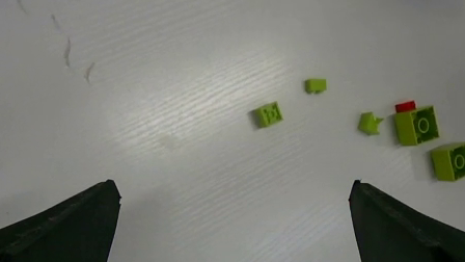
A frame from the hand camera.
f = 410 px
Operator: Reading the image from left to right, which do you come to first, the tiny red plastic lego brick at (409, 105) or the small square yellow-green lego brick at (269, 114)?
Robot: the small square yellow-green lego brick
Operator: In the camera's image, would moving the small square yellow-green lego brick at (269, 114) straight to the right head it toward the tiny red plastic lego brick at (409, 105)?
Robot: yes
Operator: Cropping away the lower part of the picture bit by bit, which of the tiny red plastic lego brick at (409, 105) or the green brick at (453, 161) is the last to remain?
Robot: the tiny red plastic lego brick
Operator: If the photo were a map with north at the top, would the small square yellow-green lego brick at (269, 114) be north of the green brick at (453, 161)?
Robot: yes
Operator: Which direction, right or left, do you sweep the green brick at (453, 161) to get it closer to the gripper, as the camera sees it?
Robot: left
